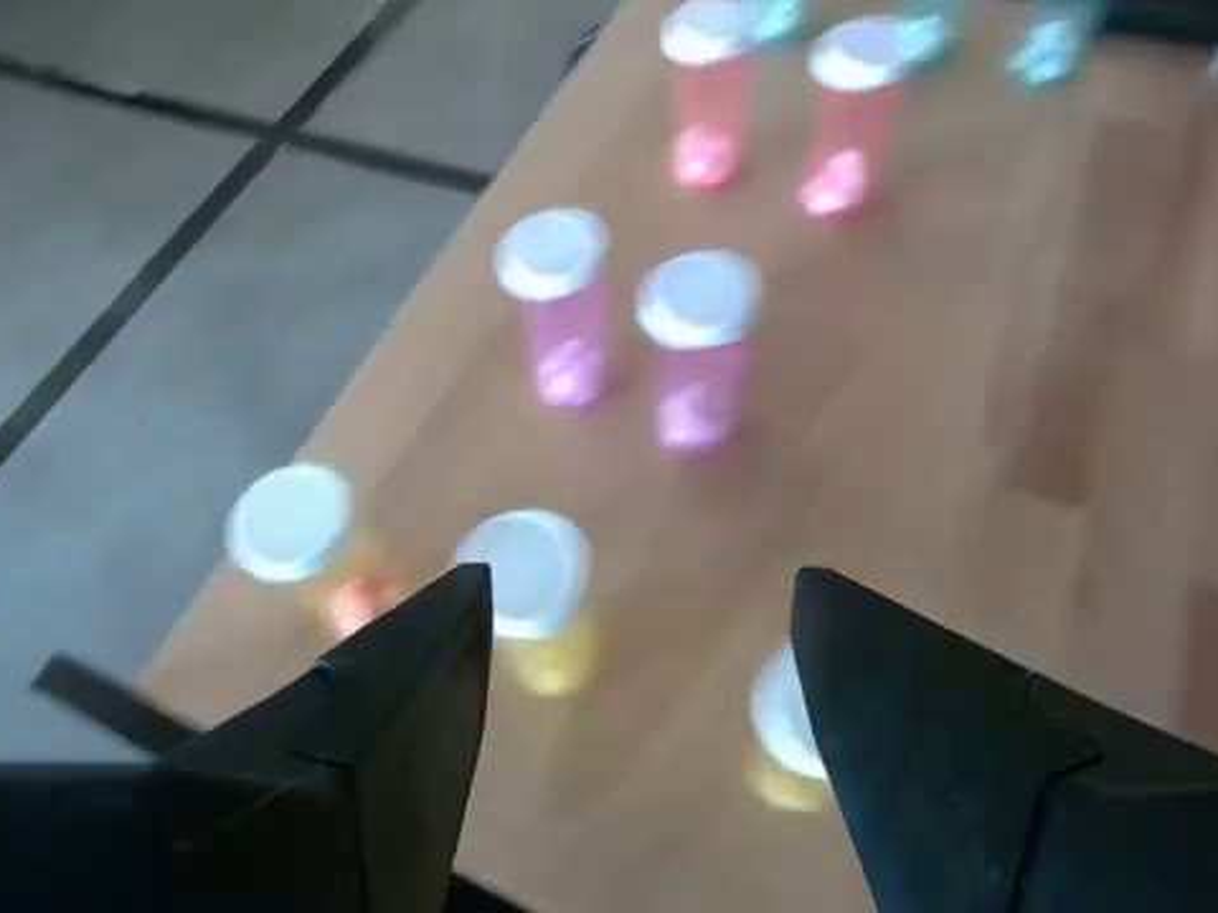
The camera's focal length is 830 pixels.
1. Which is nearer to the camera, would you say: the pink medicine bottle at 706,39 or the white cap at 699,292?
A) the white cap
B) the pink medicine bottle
A) the white cap
